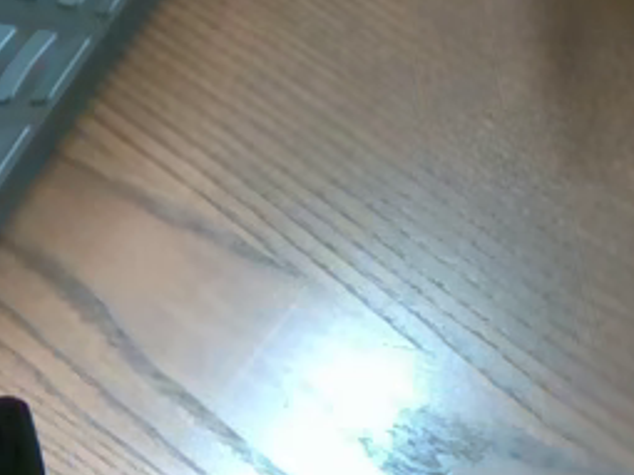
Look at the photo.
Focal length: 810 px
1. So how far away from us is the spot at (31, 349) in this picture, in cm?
Roughly 34.3 centimeters from the viewpoint.
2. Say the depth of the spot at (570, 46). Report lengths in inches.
The camera is 10.8 inches from the spot at (570, 46).
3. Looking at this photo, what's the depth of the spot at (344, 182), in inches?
Estimated at 11.9 inches.
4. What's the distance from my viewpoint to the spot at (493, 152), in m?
I'd say 0.286 meters.
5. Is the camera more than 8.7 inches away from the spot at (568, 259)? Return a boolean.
True
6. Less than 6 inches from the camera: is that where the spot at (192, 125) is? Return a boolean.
False
